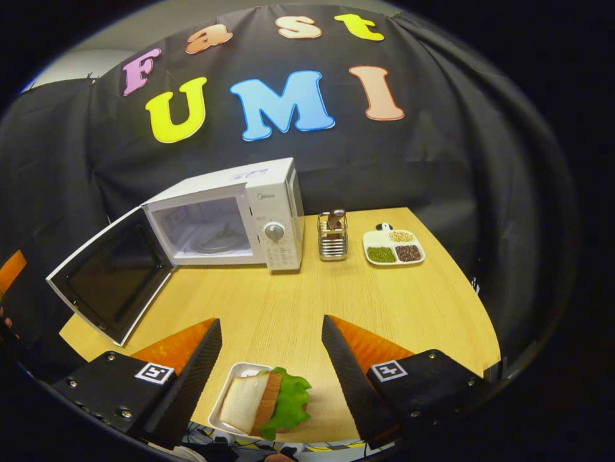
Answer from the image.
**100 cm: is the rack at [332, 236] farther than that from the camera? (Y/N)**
N

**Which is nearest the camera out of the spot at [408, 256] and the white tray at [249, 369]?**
The white tray at [249, 369]

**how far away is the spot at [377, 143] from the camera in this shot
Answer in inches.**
About 26.4 in

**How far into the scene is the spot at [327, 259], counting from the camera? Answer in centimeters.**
About 49.9 cm

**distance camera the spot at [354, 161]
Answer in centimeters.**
About 70.4 cm

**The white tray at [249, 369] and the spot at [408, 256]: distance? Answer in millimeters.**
About 434 mm

